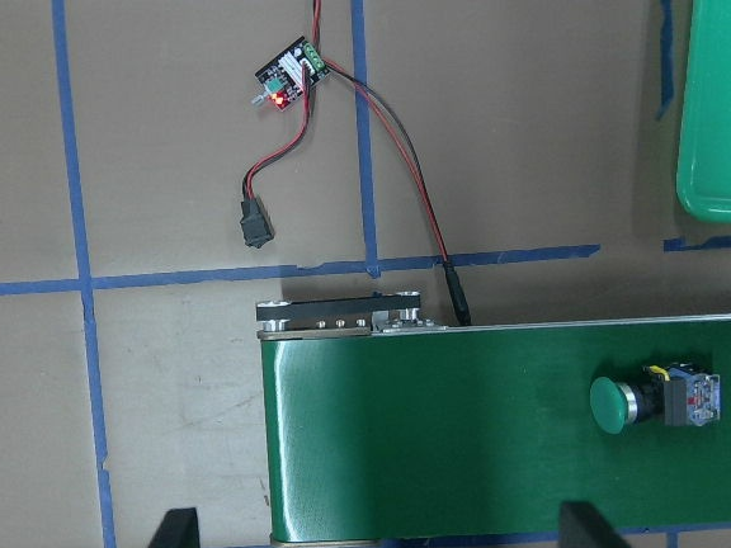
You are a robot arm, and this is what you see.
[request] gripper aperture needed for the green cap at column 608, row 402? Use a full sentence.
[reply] The green cap at column 608, row 402 is roughly 2.6 cm across.
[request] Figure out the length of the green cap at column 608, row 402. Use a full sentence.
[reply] In real life, the green cap at column 608, row 402 is about 3.8 cm long.
